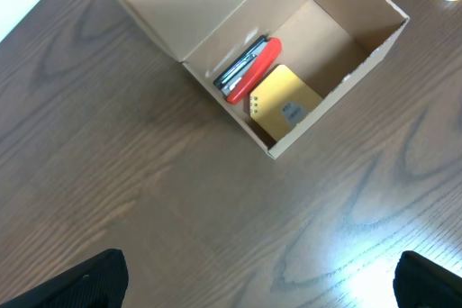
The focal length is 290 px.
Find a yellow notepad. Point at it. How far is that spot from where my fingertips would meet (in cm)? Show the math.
Where the fingertips would meet: at (254, 265), depth: about 9.5 cm
Yellow notepad: at (285, 99), depth: about 37.9 cm
Ahead = object depth - fingertip depth = 37.9 - 9.5 = 28.4 cm
Right of the fingertips: about 3.6 cm
Down from the fingertips: about -11.5 cm
Straight-line distance = sqrt(ahead^2 + right^2 + down^2) = sqrt(28.4^2 + 3.6^2 + (-11.5)^2) = 30.9 cm
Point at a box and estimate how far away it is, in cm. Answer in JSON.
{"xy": [339, 34], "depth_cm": 38.9}
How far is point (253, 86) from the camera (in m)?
0.39
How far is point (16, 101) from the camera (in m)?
0.46
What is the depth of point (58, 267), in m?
0.43
